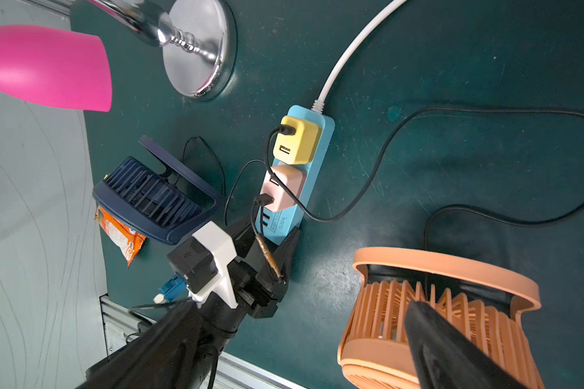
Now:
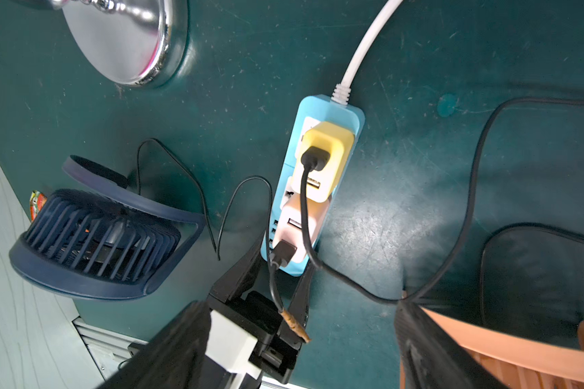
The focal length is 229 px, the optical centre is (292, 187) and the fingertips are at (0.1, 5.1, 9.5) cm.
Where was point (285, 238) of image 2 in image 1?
[267, 192]
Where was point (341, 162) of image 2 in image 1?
[305, 138]
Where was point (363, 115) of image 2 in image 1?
[332, 119]
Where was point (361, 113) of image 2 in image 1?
[329, 118]
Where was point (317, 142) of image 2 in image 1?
[288, 122]
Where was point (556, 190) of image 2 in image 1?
[474, 178]
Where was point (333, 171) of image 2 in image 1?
[298, 141]
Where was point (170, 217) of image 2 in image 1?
[198, 186]
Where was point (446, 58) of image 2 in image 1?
[391, 82]
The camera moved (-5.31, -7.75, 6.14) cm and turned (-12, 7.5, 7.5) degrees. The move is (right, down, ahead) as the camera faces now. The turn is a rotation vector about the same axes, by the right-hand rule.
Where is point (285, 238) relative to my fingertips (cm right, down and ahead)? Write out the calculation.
In image 1: (267, 192)
Lens distortion: small
Corrected for the turn = (267, 192) rotated by (12, -7.5, -7.5) degrees = (233, 149)
Shift in y = 149 − 238 = -89 px
Pixels from centre = 149 − 187 = -38 px
Depth = (focal length × move down − pixels from centre × move ahead) ÷ shift = (229 × (-7.75) − (-38) × 6.14) ÷ (-89) = (-1774.75 − (-233.32)) ÷ (-89) = -1541.43 ÷ (-89) = 17.3 cm
Right of the camera ≈ -0.5 cm
Down from the camera ≈ 3.6 cm
Offset = (right, down, depth) − fingertips = (-0.5, 3.6, 17.3) − (0.1, 5.1, 9.5) = (-0.6, -1.5, 7.8) cm
Between the fingers? no
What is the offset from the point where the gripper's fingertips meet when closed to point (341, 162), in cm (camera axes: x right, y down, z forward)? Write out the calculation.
In image 1: (305, 138)
Lens distortion: small
Corrected for the turn = (305, 138) rotated by (12, -7.5, -7.5) degrees = (264, 85)
Shift in x = 264 − 341 = -77 px
Pixels from centre = 264 − 292 = -28 px
Depth = (focal length × move right − pixels from centre × move ahead) ÷ shift = (229 × (-5.31) − (-28) × 6.14) ÷ (-77) = (-1215.99 − (-171.92)) ÷ (-77) = -1044.07 ÷ (-77) = 13.6 cm
Right of the camera = (x − centre x) × depth ÷ focal length = (341 − 292) × 13.6 ÷ 229 = 2.9 cm
Down from the camera = (y − centre y) × depth ÷ focal length = (162 − 187) × 13.6 ÷ 229 = -1.5 cm
Offset = (right, down, depth) − fingertips = (2.9, -1.5, 13.6) − (0.1, 5.1, 9.5) = (2.8, -6.6, 4.1) cm
Between the fingers? no
